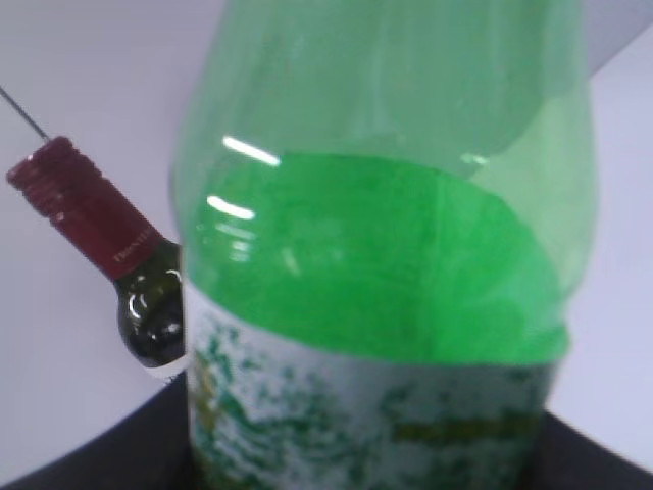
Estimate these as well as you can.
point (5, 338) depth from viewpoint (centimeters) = 36
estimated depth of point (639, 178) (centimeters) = 35
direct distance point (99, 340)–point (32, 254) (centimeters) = 8
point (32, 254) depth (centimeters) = 35
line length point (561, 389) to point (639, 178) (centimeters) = 18
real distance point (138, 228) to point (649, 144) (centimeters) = 36
